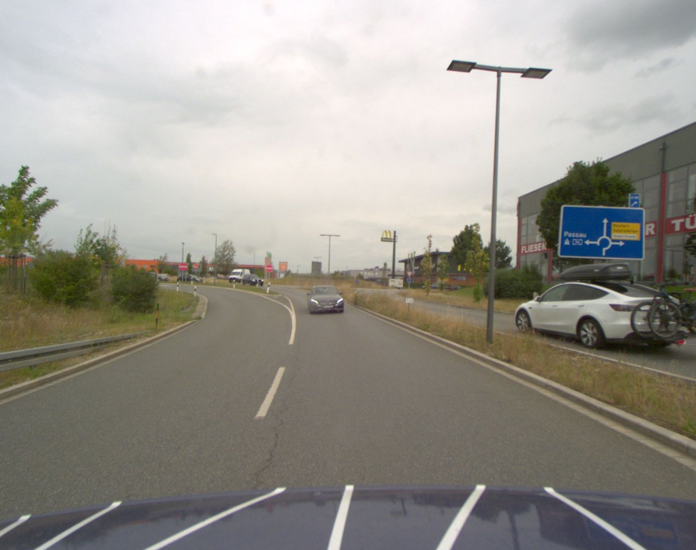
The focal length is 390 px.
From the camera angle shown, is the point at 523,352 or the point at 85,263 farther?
the point at 85,263

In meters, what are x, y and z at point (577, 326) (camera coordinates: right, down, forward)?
(5.63, 1.27, 9.44)

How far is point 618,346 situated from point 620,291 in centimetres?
123

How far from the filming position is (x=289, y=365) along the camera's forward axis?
328 inches

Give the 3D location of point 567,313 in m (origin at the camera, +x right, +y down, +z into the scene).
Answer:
(5.61, 0.99, 9.84)

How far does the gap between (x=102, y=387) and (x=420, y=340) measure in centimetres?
768

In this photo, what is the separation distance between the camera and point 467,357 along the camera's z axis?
7982mm

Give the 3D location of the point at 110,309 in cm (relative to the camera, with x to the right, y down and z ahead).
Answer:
(-1239, 181, 2020)

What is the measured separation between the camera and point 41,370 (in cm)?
731

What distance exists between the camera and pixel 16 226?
1731 centimetres

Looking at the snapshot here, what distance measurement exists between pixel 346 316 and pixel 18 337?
12368 millimetres

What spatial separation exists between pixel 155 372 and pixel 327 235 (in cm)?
4149

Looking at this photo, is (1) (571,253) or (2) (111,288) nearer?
(1) (571,253)

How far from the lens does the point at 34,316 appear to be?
14.3 metres

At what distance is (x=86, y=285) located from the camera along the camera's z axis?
17769 millimetres

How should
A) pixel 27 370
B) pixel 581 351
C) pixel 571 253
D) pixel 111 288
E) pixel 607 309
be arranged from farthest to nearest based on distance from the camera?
pixel 111 288
pixel 571 253
pixel 581 351
pixel 607 309
pixel 27 370

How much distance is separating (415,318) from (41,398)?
12.3m

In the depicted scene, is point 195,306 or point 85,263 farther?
point 195,306

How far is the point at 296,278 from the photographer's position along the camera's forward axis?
65.7 m

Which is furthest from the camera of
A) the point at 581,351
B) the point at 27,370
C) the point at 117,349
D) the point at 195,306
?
the point at 195,306

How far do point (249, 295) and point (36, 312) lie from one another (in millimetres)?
22557

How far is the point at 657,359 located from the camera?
829 centimetres

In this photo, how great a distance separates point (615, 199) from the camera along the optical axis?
25272 mm
